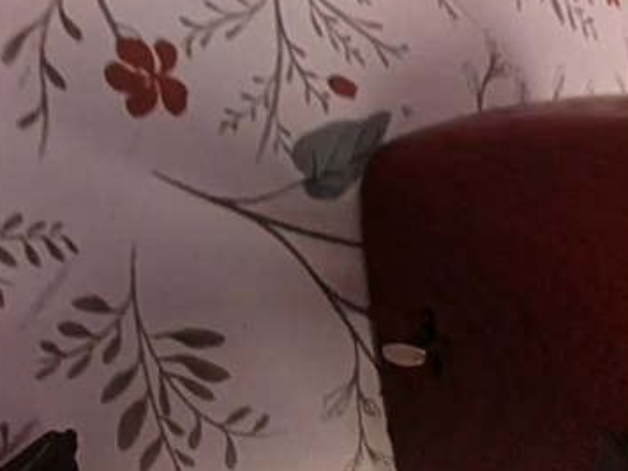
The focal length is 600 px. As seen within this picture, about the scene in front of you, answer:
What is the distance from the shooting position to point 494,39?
0.18 metres

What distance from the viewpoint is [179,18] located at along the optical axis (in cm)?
12.4

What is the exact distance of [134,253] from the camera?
117 mm

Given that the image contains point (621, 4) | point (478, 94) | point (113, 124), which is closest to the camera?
point (113, 124)

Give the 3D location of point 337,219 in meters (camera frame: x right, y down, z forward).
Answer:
(0.006, -0.004, 0.143)

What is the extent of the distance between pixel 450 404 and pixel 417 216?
0.138 feet

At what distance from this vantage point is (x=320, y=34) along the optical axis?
0.14 m

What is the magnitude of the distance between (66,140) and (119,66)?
2.0 cm

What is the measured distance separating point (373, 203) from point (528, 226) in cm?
4.6

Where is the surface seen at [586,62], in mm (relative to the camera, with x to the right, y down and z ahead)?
(104, -64, 207)

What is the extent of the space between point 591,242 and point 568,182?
0.035ft

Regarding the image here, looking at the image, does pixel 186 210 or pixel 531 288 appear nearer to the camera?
pixel 531 288

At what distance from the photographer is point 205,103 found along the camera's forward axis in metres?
0.13

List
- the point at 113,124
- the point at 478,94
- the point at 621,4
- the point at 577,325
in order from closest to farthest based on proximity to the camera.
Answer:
the point at 577,325 < the point at 113,124 < the point at 478,94 < the point at 621,4

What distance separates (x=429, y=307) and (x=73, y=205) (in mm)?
76

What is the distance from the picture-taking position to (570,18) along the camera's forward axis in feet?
0.67

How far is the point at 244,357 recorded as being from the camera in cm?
12.8

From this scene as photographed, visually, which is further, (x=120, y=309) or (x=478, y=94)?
(x=478, y=94)

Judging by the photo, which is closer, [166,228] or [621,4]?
[166,228]

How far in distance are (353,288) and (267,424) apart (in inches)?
1.50

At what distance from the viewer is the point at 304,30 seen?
0.14 m

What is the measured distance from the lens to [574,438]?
100mm

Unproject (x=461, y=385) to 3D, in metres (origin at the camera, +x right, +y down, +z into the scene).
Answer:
(0.031, 0.032, 0.122)
